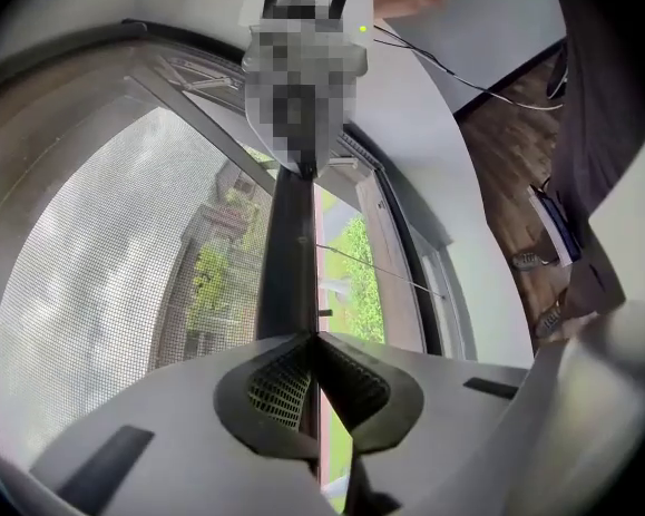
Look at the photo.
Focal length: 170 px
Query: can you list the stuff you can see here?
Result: gripper, window, mesh screen, cable, person's legs, shoes, wood-look floor, greenery outside
Query: Say the depth of the thin bar located at column 286, row 256. (in mm) Roughly is fine. Spell it out.
Result: one hundred seventeen millimetres
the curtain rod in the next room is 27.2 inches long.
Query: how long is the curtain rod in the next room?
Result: the curtain rod in the next room is 27.2 inches long.
Query: Depth of the point at column 310, row 214 from the viewer? (in mm) Roughly is fine. Spell it out.
Result: one hundred thirty-one millimetres
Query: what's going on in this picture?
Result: a wide-angle view from a gripper looks out through a window with a mesh screen, with someone standing off to the right on a wood-look floor.
Query: Based on this photo, what's the distance between the thin bar located at column 286, row 256 and the point at column 412, row 289? (in mm) Roughly is fine. Spell it out.
Result: two hundred eighty-seven millimetres
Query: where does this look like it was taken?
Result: indoors, by a window
Query: The point at column 436, row 273 and the point at column 412, row 289: which of them is farther from the lens?
Result: the point at column 436, row 273
